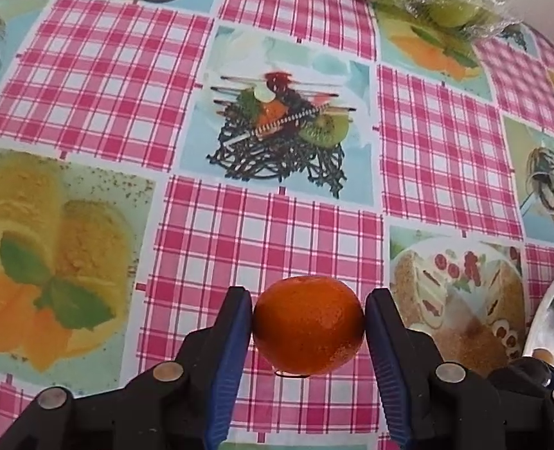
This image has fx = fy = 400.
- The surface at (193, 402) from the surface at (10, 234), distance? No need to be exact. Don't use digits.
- one hundred fifty-one millimetres
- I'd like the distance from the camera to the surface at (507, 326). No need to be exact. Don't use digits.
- two hundred twenty millimetres
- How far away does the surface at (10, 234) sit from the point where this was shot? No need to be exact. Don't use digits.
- one hundred sixty-seven millimetres
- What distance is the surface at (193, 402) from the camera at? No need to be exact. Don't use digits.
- seventy-six millimetres
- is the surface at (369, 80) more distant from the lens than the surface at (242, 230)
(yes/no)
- yes
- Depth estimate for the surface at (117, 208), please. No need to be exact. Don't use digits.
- one hundred eighty-seven millimetres
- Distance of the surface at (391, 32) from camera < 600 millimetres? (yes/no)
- yes
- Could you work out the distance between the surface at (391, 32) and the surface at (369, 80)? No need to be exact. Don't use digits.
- sixty-seven millimetres
